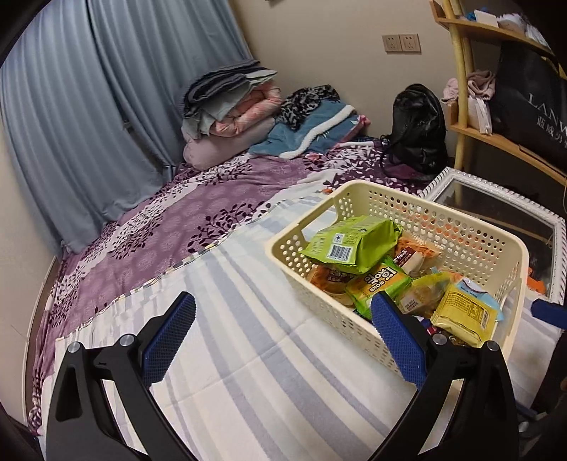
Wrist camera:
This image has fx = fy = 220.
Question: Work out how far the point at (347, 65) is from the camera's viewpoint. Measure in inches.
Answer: Looks like 32.0 inches.

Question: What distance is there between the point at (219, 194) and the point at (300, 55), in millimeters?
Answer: 953 millimeters

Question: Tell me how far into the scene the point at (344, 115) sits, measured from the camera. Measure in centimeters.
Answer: It's 95.7 centimeters away.

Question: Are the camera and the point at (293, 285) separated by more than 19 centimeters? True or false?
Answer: True

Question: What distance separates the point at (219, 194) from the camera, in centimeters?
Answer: I'd say 89.6 centimeters.

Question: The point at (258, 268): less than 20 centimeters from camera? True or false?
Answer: False

